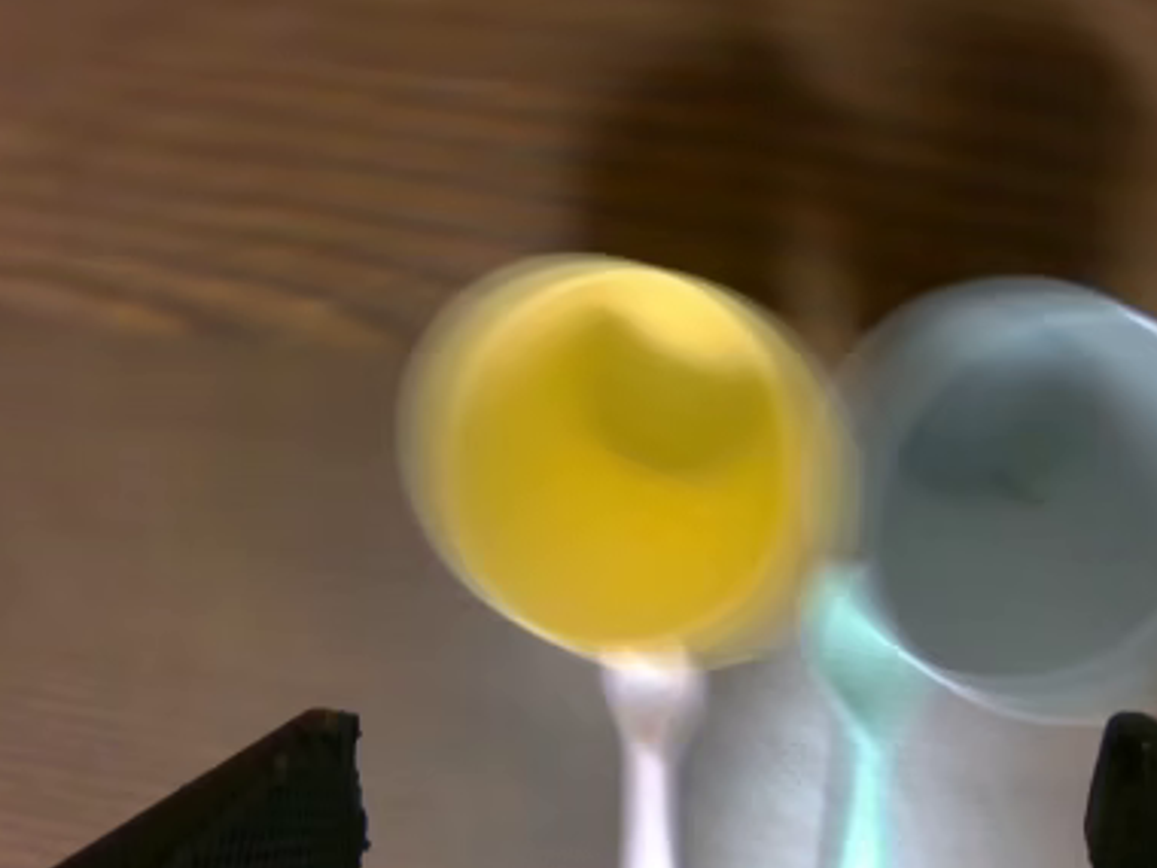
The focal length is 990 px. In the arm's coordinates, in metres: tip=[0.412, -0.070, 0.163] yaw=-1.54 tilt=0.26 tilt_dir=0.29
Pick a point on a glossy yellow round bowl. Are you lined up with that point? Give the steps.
Glossy yellow round bowl: at (680, 537)
Going straight down, the gripper lands at: (750, 415)
Error right in the picture ≈ -0.014 m
Error up in the picture ≈ -0.018 m
Picture right, in the arm's axes = (cos(yaw), sin(yaw)) = (cos(-1.54), sin(-1.54)) = (0.031, -1.000)
Picture up, in the arm's axes = (-sin(yaw), cos(yaw)) = (1.000, 0.031)
Move = error right × picture right + error up × picture up = -0.014 × (0.031, -1.000) + (-0.018) × (1.000, 0.031) = (-0.018, 0.013) m
Goal = tip + move = (0.412, -0.070) + (-0.018, 0.013) = (0.394, -0.057) m
Length of the move = √((-0.018)² + 0.013²) = 0.022 m
Lined up (within 0.02 m)? 0.022 ≥ 0.02, so no
